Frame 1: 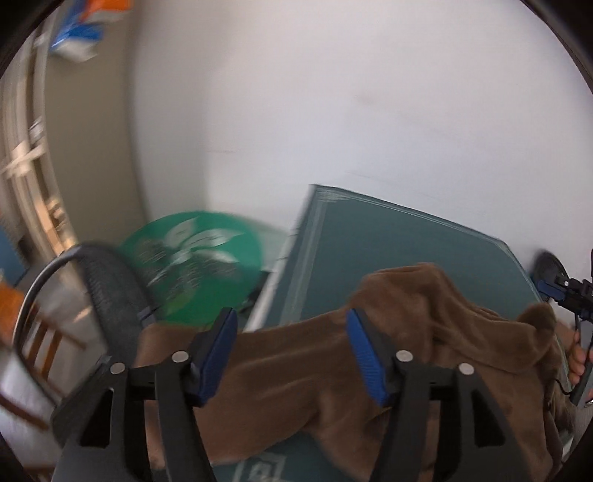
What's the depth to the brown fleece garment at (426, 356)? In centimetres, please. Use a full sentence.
Looking through the camera, the brown fleece garment at (426, 356) is about 23.3 cm away.

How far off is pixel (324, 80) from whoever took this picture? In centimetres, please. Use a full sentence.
The picture puts pixel (324, 80) at a depth of 42.2 cm.

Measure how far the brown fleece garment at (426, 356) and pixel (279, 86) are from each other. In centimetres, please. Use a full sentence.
The distance of the brown fleece garment at (426, 356) from pixel (279, 86) is about 61.4 cm.

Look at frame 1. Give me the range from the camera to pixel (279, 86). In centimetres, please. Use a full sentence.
From the lens, pixel (279, 86) is about 44.7 cm away.

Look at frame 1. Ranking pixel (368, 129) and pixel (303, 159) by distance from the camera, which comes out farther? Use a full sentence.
Out of pixel (368, 129) and pixel (303, 159), the one further from the camera is pixel (303, 159).

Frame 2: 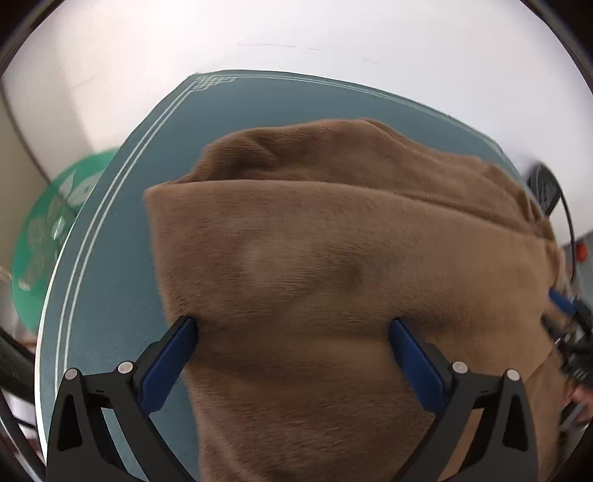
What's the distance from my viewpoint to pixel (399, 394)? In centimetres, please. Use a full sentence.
The distance between the lens and pixel (399, 394) is 8.6 cm.

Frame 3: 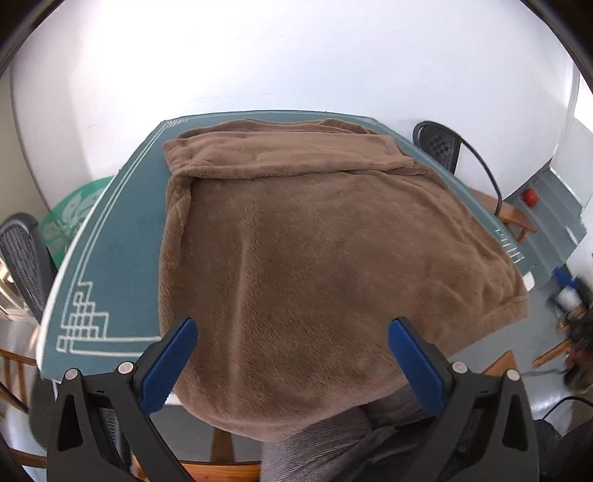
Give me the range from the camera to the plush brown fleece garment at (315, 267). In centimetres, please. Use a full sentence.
Looking through the camera, the plush brown fleece garment at (315, 267) is about 20.6 cm away.

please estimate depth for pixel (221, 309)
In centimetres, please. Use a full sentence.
The distance from the camera to pixel (221, 309) is 17.2 cm.

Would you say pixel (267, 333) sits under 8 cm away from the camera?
no

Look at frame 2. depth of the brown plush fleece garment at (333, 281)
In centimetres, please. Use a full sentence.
Looking through the camera, the brown plush fleece garment at (333, 281) is about 10.6 cm away.

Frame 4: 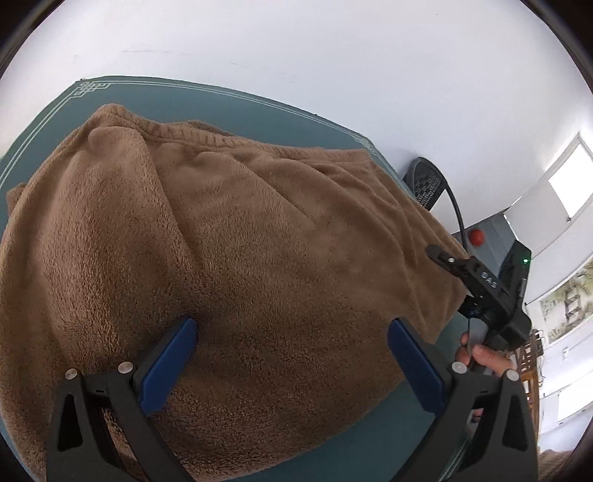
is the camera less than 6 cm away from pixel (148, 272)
no

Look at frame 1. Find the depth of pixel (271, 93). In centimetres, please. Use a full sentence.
Pixel (271, 93) lies at roughly 46.0 cm from the camera.

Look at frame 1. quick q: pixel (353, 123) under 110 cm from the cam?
yes

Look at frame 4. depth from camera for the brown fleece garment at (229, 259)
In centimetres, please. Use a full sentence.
From the lens, the brown fleece garment at (229, 259) is about 12.5 cm away.

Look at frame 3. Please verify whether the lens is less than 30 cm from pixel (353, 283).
yes

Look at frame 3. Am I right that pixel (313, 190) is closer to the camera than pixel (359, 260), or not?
no

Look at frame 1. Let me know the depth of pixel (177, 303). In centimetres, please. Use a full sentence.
The z-distance from the camera to pixel (177, 303) is 46.2 cm.

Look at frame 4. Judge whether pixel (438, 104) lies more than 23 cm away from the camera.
yes

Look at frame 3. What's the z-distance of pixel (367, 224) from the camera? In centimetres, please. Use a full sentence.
From the lens, pixel (367, 224) is about 25.2 cm away.

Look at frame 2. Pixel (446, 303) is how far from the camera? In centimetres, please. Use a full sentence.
The camera is separated from pixel (446, 303) by 10.5 cm.

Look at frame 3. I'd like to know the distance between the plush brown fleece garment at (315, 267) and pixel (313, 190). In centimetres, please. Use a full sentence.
A straight line from the plush brown fleece garment at (315, 267) to pixel (313, 190) would be 13.1 cm long.

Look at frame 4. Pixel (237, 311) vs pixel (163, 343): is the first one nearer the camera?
no

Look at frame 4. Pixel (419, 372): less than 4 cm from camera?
no

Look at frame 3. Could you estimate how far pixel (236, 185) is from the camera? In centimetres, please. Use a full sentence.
Pixel (236, 185) lies at roughly 29.0 cm from the camera.

